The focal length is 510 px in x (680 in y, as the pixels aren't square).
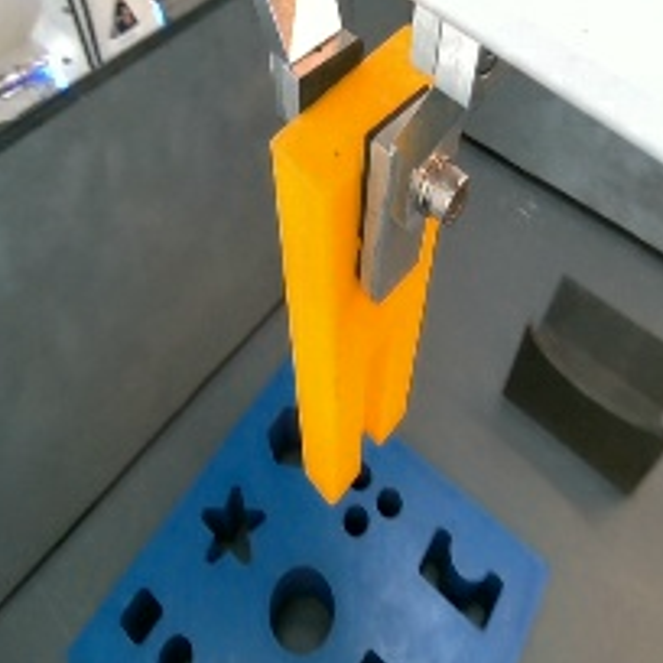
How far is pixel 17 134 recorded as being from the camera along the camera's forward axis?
0.386 meters

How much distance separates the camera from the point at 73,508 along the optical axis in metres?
0.402

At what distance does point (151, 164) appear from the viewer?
0.441m

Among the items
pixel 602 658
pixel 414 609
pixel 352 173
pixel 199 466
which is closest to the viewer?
pixel 352 173

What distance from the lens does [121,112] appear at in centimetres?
42.9

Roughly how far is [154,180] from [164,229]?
33 millimetres

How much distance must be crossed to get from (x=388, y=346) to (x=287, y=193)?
0.073 meters

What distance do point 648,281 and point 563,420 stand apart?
0.198m

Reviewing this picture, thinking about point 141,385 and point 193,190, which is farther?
point 193,190

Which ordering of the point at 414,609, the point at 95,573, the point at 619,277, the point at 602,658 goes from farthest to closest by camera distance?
the point at 619,277, the point at 95,573, the point at 602,658, the point at 414,609

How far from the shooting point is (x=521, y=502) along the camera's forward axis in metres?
0.421

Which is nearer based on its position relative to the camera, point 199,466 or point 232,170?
point 199,466

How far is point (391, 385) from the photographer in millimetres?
213

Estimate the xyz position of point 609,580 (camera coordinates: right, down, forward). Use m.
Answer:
(0.213, 0.143, 0.391)

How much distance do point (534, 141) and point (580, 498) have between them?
328mm

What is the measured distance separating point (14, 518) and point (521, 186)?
573mm

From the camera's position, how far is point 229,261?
1.578 ft

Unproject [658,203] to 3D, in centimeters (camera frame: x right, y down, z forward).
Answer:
(34.8, -10.3, 54.7)

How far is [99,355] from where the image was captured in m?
0.415

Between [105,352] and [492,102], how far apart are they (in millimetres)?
492

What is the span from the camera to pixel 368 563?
0.345 m

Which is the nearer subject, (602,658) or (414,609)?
(414,609)

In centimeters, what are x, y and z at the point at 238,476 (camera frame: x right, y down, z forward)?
(-6.9, 8.1, 37.5)
